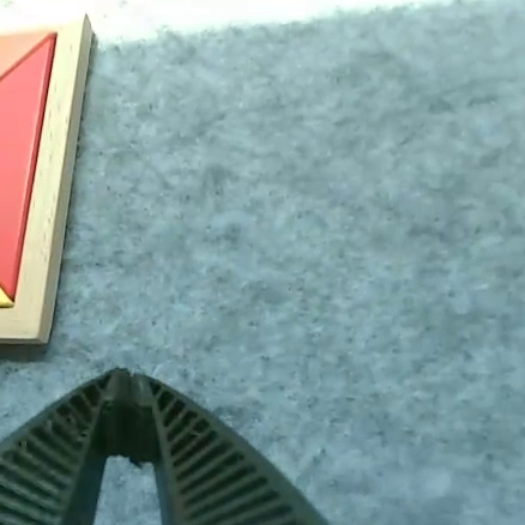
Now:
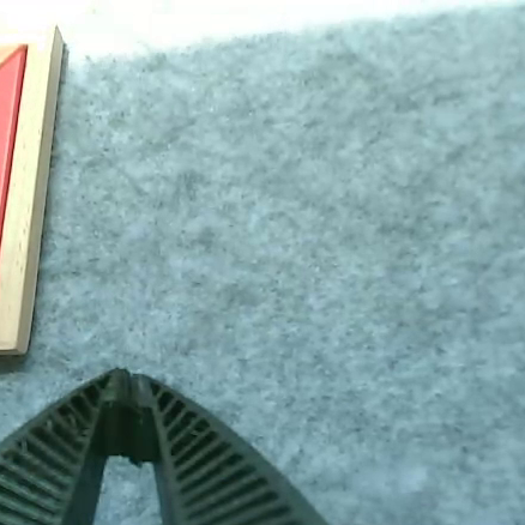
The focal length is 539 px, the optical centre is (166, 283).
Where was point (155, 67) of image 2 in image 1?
[184, 60]
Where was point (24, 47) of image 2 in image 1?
[53, 35]
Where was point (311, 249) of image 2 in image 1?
[338, 249]
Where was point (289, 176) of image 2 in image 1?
[318, 175]
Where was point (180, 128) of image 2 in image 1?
[209, 123]
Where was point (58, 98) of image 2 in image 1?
[85, 88]
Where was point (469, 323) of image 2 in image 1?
[498, 329]
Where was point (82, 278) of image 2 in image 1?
[105, 270]
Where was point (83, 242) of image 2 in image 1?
[107, 234]
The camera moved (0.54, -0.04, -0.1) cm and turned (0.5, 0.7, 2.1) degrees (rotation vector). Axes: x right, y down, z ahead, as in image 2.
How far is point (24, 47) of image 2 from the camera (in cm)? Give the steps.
In image 1: (53, 35)
Lens distortion: small
Without the rotation = (53, 35) rotated by (-0.5, -0.7, -2.1) degrees = (38, 44)
Parallax in x = 38 − 24 = 14 px
Pixels from centre = 38 − 166 = -128 px
Depth = (focal length × move right − pixels from centre × move ahead) ÷ parallax = (539 × 0.54 − (-128) × (-0.1)) ÷ 14 = (291.06 − 12.8) ÷ 14 = 278.26 ÷ 14 = 19.9 cm
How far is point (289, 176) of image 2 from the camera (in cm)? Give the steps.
In image 1: (318, 175)
Lens distortion: small
Without the rotation = (318, 175) rotated by (-0.5, -0.7, -2.1) degrees = (307, 175)
Parallax in x = 307 − 289 = 18 px
Pixels from centre = 307 − 166 = 141 px
Depth = (focal length × move right − pixels from centre × move ahead) ÷ parallax = (539 × 0.54 − 141 × (-0.1)) ÷ 18 = (291.06 − (-14.1)) ÷ 18 = 305.16 ÷ 18 = 17.0 cm
